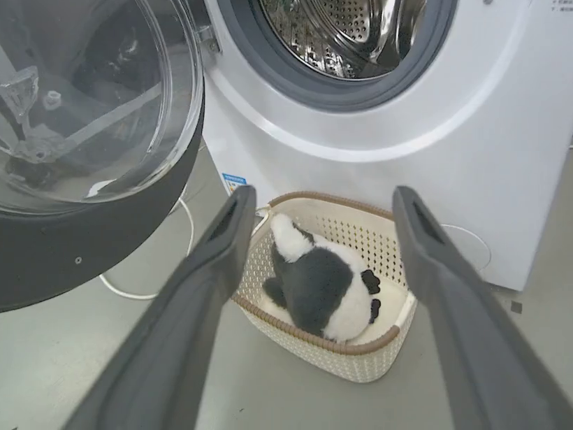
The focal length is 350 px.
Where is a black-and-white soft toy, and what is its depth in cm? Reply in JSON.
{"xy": [323, 284], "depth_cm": 50.8}
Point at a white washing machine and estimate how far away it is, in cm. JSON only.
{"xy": [367, 52], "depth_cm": 81.9}
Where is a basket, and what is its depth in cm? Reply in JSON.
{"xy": [351, 223], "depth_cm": 60.4}
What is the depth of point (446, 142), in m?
0.440
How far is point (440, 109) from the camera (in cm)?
43.5
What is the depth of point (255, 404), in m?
0.503
